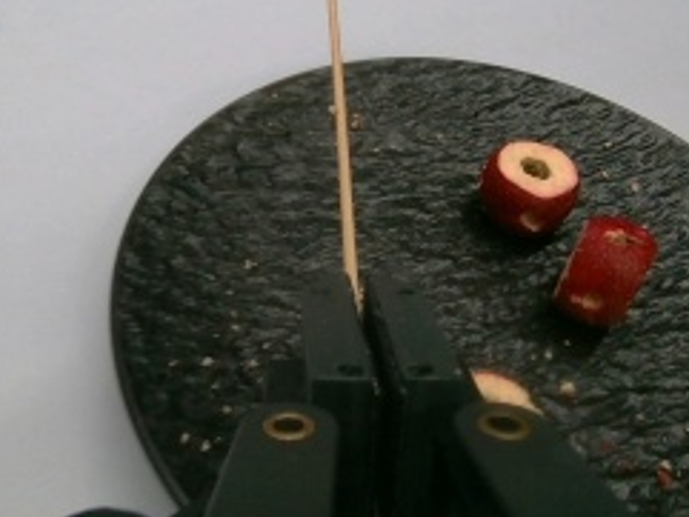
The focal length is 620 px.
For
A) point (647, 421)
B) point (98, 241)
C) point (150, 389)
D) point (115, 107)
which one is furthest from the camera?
point (115, 107)

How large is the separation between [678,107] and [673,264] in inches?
4.51

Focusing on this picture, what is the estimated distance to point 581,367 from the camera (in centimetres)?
18.3

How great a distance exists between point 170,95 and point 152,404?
5.80 inches

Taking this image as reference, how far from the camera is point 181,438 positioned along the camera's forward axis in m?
0.14

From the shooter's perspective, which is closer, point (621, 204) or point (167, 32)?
point (621, 204)

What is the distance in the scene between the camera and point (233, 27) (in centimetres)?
28.2

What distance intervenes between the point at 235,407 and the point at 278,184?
8.0 centimetres

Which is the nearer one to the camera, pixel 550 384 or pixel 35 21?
pixel 550 384

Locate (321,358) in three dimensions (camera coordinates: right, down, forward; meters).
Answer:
(-0.003, 0.014, 0.084)

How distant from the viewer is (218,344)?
0.16m

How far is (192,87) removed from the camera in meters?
0.25

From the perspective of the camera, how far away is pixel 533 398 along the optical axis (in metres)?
0.17

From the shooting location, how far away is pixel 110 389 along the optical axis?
0.17m

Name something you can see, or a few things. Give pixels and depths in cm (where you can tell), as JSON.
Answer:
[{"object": "black plate", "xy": [258, 235], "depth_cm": 18.9}, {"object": "thin wooden skewer", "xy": [341, 164]}]

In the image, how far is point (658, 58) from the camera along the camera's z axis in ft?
1.02

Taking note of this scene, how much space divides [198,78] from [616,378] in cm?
19.0

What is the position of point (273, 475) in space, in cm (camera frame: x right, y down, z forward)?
(-0.7, 2.2, 6.2)
